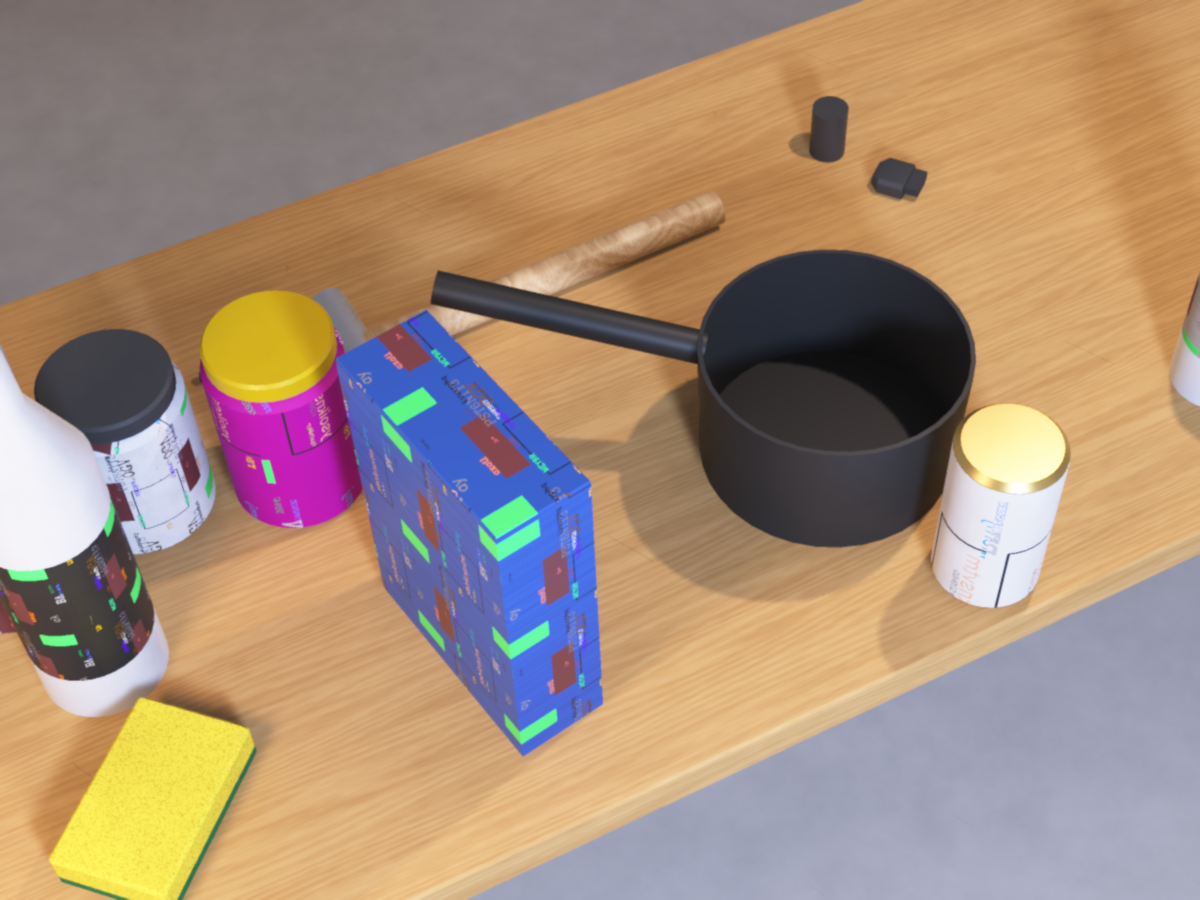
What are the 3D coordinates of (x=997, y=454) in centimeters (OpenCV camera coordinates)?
(22.4, 0.3, 103.7)

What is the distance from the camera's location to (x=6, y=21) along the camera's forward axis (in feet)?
8.771

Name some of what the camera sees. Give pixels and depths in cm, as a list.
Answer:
- sponge (154,804): 102.1 cm

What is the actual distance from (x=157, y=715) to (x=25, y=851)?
0.103m

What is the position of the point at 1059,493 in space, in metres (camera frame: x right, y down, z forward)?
(0.262, 0.025, 1.049)

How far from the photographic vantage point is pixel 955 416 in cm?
110.0

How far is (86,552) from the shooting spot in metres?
0.982

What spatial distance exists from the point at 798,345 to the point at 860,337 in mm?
42

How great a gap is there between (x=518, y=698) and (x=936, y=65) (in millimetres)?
682

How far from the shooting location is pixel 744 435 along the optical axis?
3.603ft

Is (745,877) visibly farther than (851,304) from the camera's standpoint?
Yes

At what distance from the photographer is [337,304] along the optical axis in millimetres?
1258

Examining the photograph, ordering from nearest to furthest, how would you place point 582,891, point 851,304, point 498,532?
1. point 498,532
2. point 851,304
3. point 582,891

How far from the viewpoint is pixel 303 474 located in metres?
1.126

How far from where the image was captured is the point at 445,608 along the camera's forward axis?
104.1 centimetres

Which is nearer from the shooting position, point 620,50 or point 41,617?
point 41,617

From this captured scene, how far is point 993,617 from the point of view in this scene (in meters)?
1.114

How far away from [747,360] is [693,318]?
0.064 metres
